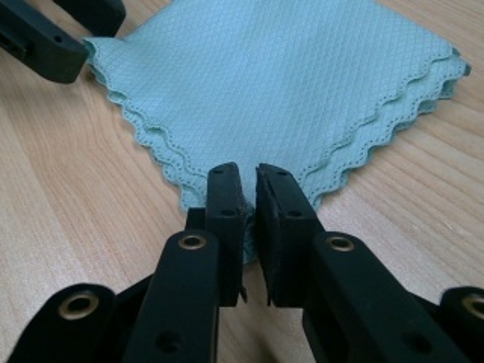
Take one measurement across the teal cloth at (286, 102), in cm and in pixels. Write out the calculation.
Actual size ≈ 13.0 cm
Endpoints: (120, 105), (435, 101)
Apparent size = √((435 - 120)² + (105 - 101)²) = 315 px
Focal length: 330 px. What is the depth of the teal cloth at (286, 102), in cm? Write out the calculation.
Depth = focal length × actual size / apparent size = 330 × 13.0 / 315 = 13.6 cm
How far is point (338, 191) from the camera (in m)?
0.12
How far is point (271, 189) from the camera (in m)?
0.08
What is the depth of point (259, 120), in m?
0.13
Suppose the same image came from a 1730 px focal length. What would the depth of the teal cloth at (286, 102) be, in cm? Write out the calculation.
Depth = focal length × actual size / apparent size = 1730 × 13.0 / 315 = 71.4 cm
